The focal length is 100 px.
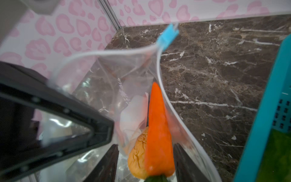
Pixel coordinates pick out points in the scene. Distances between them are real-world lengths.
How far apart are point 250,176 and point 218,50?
29.3 cm

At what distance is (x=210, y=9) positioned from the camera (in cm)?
37.0

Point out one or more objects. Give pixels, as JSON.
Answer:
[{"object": "carrot", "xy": [158, 126]}]

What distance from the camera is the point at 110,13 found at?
0.582 meters

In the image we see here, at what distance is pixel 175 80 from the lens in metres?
0.307

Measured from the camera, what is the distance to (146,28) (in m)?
0.499

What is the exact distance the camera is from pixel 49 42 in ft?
1.431

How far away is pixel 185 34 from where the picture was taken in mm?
378

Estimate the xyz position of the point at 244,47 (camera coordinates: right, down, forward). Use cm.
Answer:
(26.8, -11.0, 27.3)

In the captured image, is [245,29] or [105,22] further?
[105,22]

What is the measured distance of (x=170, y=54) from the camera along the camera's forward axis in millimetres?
360

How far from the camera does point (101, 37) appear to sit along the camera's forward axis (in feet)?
1.983

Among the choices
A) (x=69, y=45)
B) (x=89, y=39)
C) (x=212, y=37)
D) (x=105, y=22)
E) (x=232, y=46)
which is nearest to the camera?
(x=232, y=46)

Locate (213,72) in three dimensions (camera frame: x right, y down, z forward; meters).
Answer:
(0.184, -0.046, 0.273)

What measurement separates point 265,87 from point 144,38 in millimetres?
421

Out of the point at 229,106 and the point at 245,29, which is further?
the point at 245,29

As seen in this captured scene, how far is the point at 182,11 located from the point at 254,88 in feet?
1.207

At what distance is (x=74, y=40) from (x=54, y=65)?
0.142 meters
